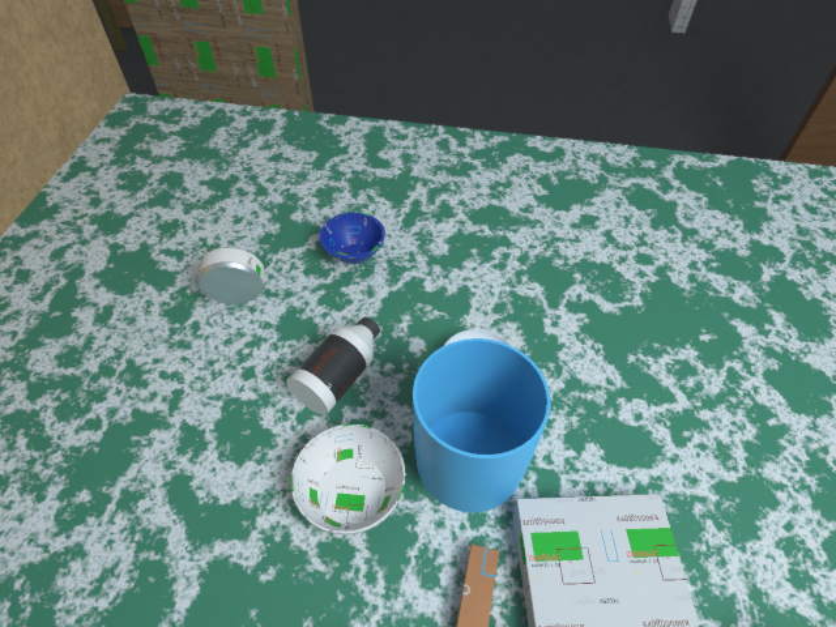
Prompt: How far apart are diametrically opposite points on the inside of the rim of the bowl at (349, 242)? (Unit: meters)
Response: 0.086 m.

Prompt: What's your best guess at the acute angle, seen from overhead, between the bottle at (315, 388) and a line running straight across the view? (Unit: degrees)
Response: 57 deg.

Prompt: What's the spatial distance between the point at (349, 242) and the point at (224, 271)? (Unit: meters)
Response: 0.203 m.

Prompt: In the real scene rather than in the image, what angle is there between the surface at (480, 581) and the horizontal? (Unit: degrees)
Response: 0 deg.

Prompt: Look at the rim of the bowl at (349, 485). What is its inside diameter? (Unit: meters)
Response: 0.116 m.

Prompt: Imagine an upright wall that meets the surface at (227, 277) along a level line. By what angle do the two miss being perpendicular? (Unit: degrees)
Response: 90 deg.

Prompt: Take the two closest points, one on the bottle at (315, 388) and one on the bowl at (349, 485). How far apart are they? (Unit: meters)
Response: 0.033 m.

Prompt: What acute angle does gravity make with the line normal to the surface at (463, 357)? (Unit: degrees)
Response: 90 deg.

